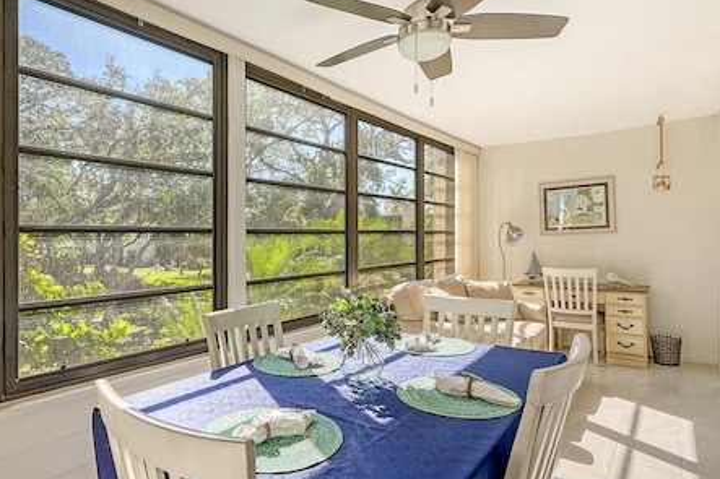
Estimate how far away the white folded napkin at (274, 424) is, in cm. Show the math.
Opposite edges: (232, 432), (316, 415)
True span: about 23.7 cm
Span in the image = sqrt((316 - 232)^2 + (432 - 415)^2) = 86 px
Focal length: about 450 px
Distance = focal length * true span / span in the image = 450 * 23.7 / 86 = 124.0 cm
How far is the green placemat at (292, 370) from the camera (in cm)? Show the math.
Opposite edges: (252, 366), (340, 363)
True span: about 36.4 cm
Span in the image = sqrt((340 - 252)^2 + (366 - 363)^2) = 88 px
Distance = focal length * true span / span in the image = 450 * 36.4 / 88 = 186.1 cm
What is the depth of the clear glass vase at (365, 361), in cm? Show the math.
Opposite edges: (362, 339), (362, 384)
True span: about 18.5 cm
Span in the image = 384 - 339 = 45 px
Distance = focal length * true span / span in the image = 450 * 18.5 / 45 = 185.0 cm
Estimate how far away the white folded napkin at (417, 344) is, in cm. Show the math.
Opposite edges: (403, 344), (434, 342)
True span: about 14.6 cm
Span in the image = sqrt((434 - 403)^2 + (344 - 342)^2) = 31 px
Distance = focal length * true span / span in the image = 450 * 14.6 / 31 = 211.9 cm
